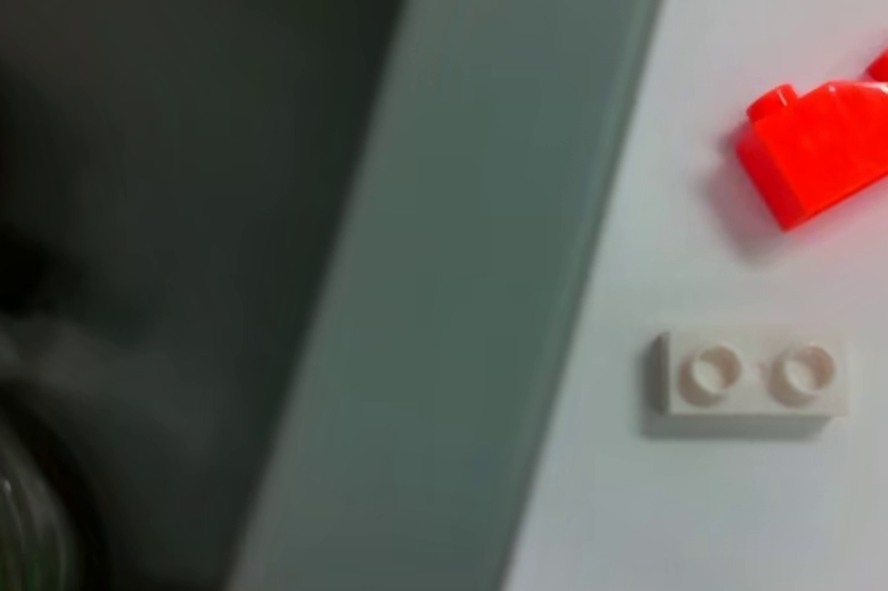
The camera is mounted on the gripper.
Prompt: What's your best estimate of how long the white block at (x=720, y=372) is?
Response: 3.2 cm

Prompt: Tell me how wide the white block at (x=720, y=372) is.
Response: 1.5 cm

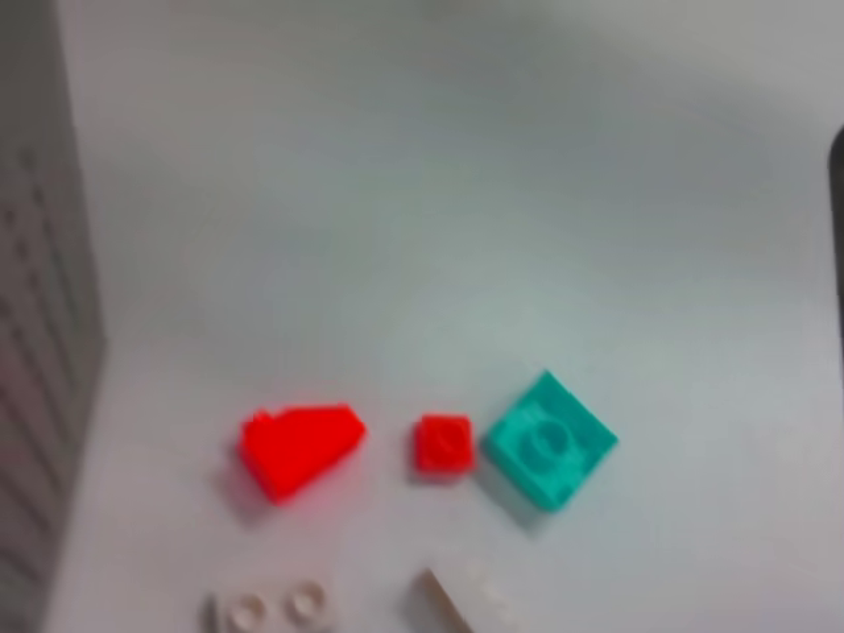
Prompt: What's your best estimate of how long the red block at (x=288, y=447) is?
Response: 3.2 cm

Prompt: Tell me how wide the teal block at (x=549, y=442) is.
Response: 3.2 cm

